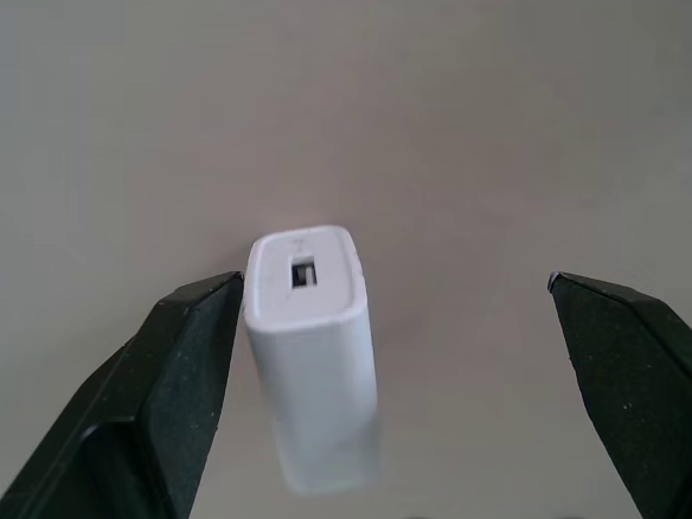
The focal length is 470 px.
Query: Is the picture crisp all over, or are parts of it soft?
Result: The picture is somewhat soft, with the lower part of the white object looking blurry.
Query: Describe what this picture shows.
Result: A white block-shaped charger with a rectangular port on its top end is on a plain grey-beige surface. Dark gripper fingers reach in from the left and right edges, with the charger close to the left one. The rest of the surface is mostly empty.
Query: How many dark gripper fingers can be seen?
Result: Two gripper fingers.
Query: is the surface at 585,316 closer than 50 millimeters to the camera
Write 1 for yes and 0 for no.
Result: 0
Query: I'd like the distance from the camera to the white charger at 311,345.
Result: ~88 millimeters
